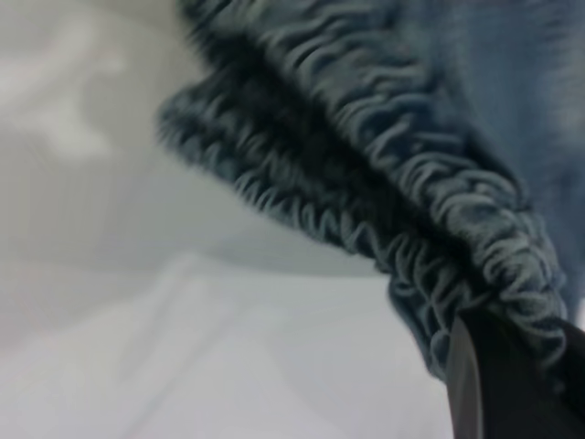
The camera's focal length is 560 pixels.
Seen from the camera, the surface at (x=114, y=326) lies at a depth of 24.3 cm.
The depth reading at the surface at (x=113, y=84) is 22.1 cm.
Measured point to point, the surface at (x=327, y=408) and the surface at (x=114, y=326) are 14.1 cm apart.
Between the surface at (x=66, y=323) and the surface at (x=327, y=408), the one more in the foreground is the surface at (x=66, y=323).
